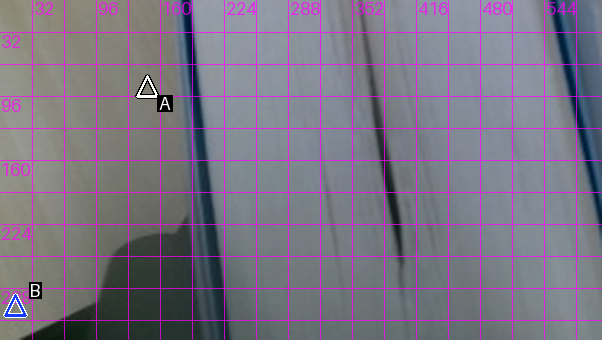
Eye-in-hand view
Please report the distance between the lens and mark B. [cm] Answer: 30
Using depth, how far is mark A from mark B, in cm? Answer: 14
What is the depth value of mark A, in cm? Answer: 30
